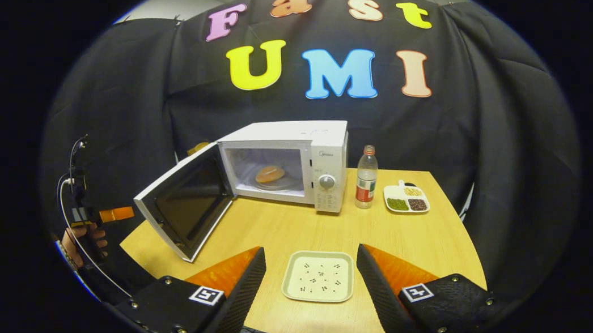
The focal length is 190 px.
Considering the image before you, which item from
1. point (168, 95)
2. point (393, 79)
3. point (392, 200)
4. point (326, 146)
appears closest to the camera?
point (326, 146)

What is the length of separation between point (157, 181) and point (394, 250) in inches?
23.56

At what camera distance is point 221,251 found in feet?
1.350

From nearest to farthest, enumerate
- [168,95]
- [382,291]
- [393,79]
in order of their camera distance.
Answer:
[382,291]
[393,79]
[168,95]

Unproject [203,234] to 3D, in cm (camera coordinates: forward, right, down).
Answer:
(44.9, -27.5, 21.9)

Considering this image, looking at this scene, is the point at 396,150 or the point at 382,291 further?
the point at 396,150

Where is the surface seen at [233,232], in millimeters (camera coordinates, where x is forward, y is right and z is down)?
(483, -188, 218)

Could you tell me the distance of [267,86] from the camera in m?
0.806

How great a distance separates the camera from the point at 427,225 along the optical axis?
39.9cm

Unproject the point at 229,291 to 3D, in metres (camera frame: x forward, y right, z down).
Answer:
(0.072, -0.039, 0.076)

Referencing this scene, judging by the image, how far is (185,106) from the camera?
35.34 inches

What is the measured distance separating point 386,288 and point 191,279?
0.375ft

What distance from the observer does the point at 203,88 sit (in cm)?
84.2

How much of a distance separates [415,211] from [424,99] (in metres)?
0.613

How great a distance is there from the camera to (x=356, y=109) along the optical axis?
0.770 m

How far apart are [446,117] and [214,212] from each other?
3.555 ft

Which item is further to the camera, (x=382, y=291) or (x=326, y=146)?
(x=326, y=146)

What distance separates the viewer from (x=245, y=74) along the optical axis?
2.580 ft

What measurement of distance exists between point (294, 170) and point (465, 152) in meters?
0.853

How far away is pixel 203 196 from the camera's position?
481mm

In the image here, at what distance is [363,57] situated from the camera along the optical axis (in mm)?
667

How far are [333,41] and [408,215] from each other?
2.941 feet

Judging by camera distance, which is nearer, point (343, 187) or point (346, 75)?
point (343, 187)
